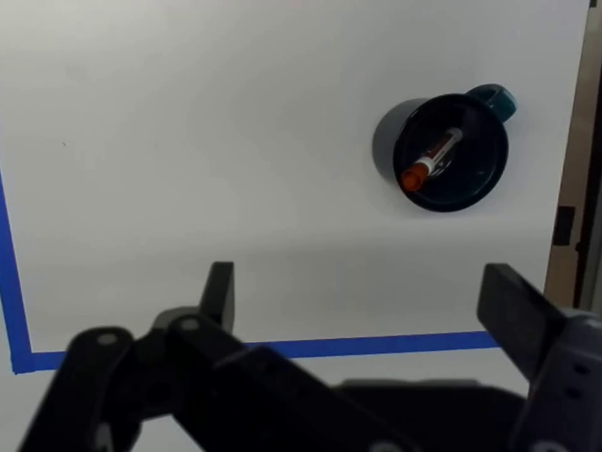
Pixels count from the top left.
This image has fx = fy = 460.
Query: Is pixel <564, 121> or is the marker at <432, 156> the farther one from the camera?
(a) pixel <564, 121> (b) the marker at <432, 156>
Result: (a) pixel <564, 121>
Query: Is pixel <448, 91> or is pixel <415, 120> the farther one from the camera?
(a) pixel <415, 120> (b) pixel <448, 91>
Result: (b) pixel <448, 91>
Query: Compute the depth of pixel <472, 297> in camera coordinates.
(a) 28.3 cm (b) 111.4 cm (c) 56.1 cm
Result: (c) 56.1 cm
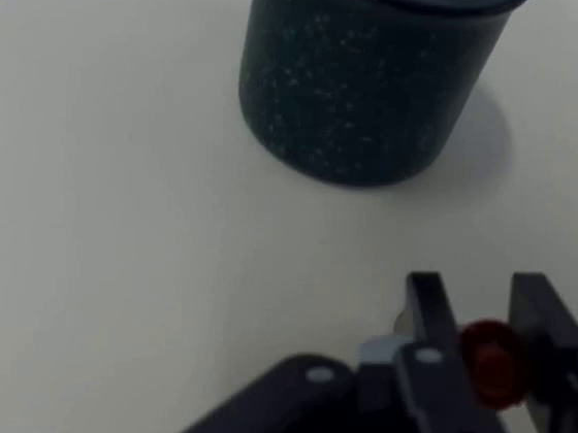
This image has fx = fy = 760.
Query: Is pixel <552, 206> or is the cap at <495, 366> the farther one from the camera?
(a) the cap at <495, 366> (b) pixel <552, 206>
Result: (b) pixel <552, 206>
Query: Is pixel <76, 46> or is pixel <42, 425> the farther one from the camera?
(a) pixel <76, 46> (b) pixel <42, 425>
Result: (a) pixel <76, 46>
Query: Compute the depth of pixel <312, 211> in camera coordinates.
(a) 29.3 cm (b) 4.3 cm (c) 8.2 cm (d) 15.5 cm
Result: (a) 29.3 cm
